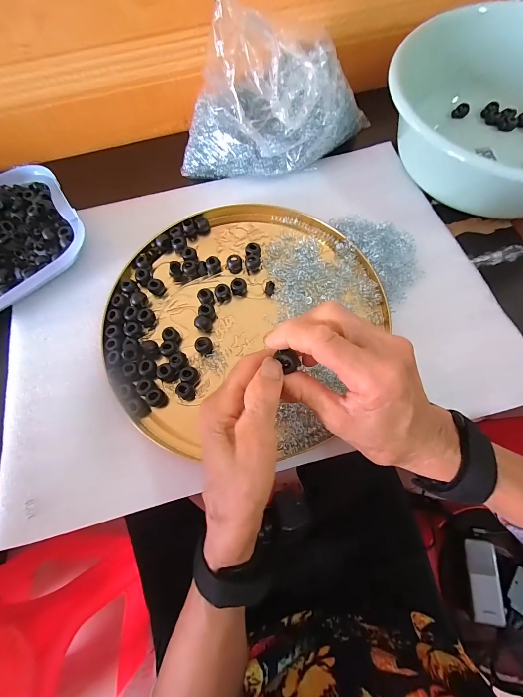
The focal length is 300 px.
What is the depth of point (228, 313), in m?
0.309
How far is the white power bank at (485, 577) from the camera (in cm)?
52.8
